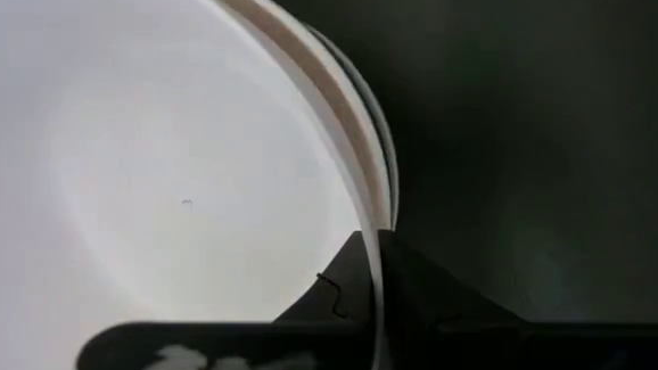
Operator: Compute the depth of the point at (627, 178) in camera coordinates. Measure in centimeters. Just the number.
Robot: 16.9
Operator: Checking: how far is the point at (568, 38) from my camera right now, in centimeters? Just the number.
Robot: 16.5
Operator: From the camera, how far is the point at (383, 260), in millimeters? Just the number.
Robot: 87
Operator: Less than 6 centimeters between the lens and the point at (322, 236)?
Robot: no
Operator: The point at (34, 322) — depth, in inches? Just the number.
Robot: 5.9
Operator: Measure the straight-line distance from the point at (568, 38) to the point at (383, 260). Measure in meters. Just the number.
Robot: 0.151
